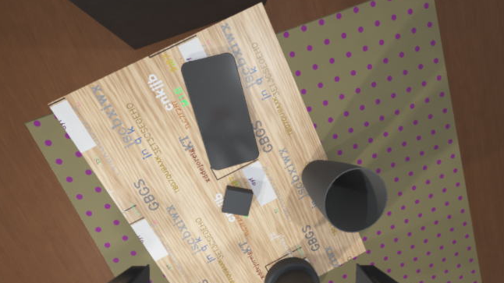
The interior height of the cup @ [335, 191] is 10.8 centimeters.
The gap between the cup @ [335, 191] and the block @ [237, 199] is 7.5 centimeters.
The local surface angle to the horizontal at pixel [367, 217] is 88°.
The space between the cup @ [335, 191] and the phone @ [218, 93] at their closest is 7.2 centimeters.
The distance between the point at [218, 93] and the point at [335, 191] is 22.1 centimeters.
